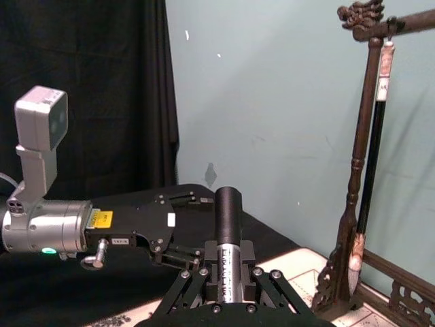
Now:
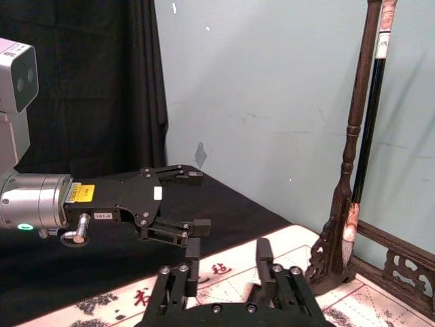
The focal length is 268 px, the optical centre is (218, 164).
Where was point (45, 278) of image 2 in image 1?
[62, 297]
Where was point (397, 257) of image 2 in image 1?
[402, 288]
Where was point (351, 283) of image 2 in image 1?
[358, 311]
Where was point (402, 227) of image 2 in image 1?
[409, 255]
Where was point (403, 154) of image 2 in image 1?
[408, 183]
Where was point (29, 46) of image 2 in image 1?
[62, 92]
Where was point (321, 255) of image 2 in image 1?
[327, 282]
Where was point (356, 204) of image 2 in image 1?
[361, 235]
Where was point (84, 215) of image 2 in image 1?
[103, 240]
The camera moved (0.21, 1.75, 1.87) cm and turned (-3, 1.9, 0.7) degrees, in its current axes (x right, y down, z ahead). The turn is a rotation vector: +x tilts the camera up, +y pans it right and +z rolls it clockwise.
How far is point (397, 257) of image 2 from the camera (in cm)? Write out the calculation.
Match in image 1: (402, 288)
Lens distortion: small
Corrected for the turn = (402, 288) rotated by (3, -1.9, -0.7) degrees = (387, 267)
Shift in x = 387 - 397 = -10 px
Pixels from centre = 387 - 218 = 169 px
Depth = (focal length · move right - pixels from centre · move ahead) / shift = (268 · 0.21 - 169 · 1.87) / (-10) = (56.28 - 316.03) / (-10) = -259.75 / (-10) = 26.0 cm
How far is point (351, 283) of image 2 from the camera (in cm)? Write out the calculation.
Match in image 1: (358, 311)
Lens distortion: small
Corrected for the turn = (358, 311) rotated by (3, -1.9, -0.7) degrees = (345, 289)
Shift in x = 345 - 351 = -6 px, too small to triangulate
Estimated depth ≈ 34.5 cm
